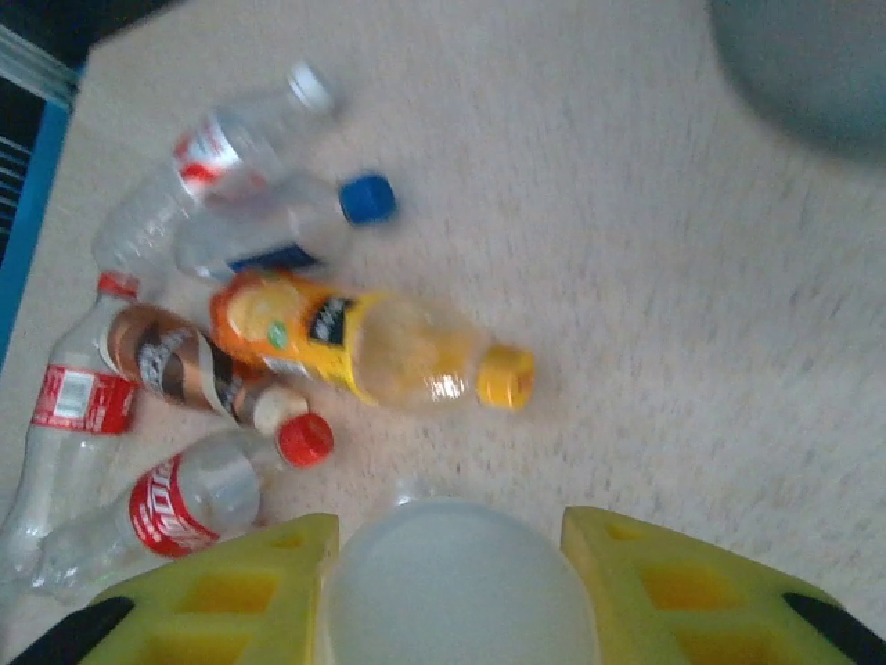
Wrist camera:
Of the two objects, the red cap at (306, 435) and the orange-juice bottle at (402, 352), the one that is longer in reality is the orange-juice bottle.
the on-screen vertical direction for getting the blue-capped bottle at (296, 225) to the orange-juice bottle at (402, 352) is down
In image terms, the vertical direction the red cap at (306, 435) must move to reach the blue-capped bottle at (296, 225) is up.
